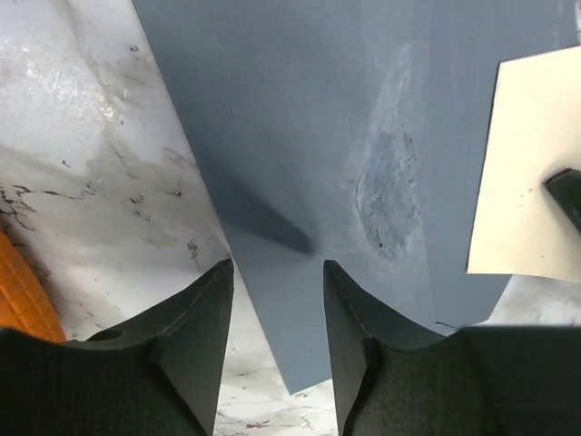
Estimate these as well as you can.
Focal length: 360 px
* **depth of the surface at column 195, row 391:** 9 cm.
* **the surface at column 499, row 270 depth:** 20 cm.
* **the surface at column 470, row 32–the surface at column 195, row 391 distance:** 15 cm.
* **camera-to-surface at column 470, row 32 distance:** 13 cm.
